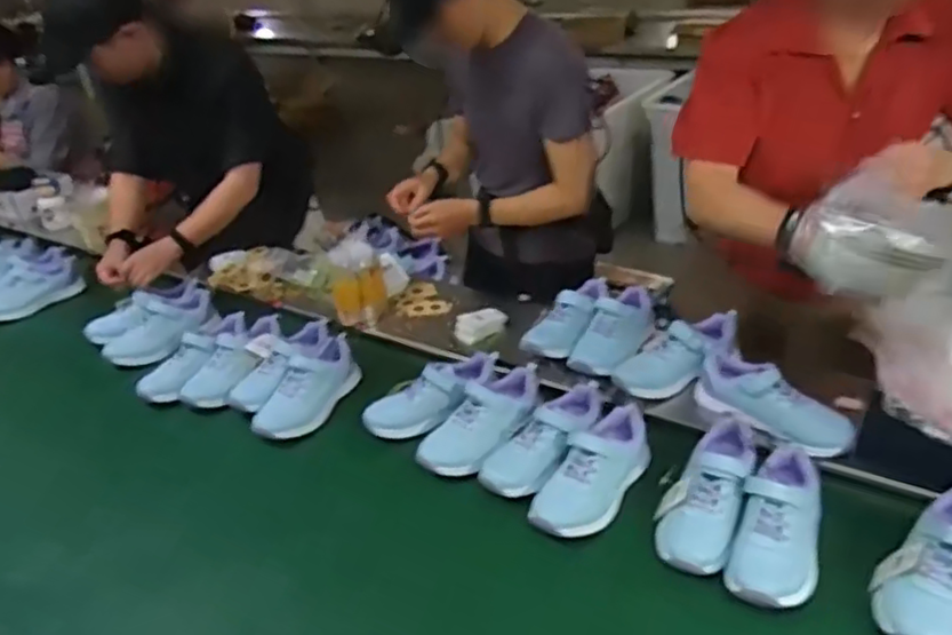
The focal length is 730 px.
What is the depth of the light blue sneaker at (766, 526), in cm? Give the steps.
Opposite edges: (798, 447), (760, 606)
True span parallel to the image plane ≈ 20.4 cm
Span in the image = sqrt((798 - 760)^2 + (606 - 447)^2) = 163 px
Distance = focal length * true span / span in the image = 730 * 20.4 / 163 = 91.4 cm
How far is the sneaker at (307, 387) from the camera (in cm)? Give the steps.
Opposite edges: (344, 335), (259, 435)
True span parallel to the image plane ≈ 22.8 cm
Span in the image = sqrt((344 - 259)^2 + (435 - 335)^2) = 131 px
Distance = focal length * true span / span in the image = 730 * 22.8 / 131 = 127.1 cm
